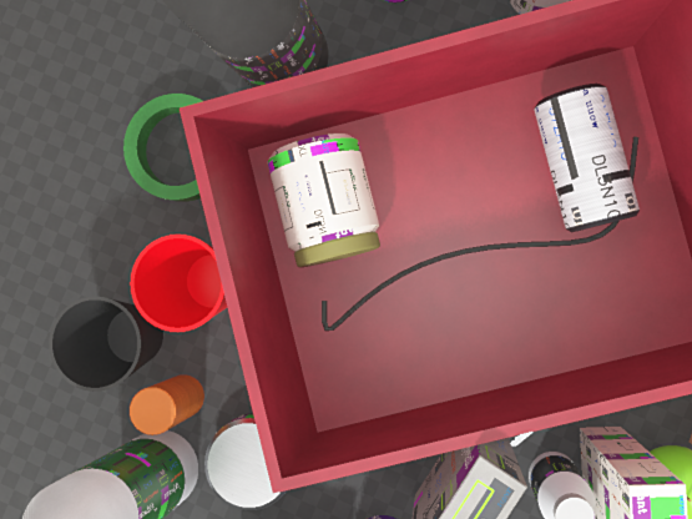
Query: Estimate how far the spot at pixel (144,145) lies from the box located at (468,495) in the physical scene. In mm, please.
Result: 457
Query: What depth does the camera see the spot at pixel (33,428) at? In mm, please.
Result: 796
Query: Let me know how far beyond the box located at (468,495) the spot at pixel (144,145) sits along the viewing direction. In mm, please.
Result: 223
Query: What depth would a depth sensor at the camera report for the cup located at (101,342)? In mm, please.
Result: 772
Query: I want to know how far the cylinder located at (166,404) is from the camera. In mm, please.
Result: 693
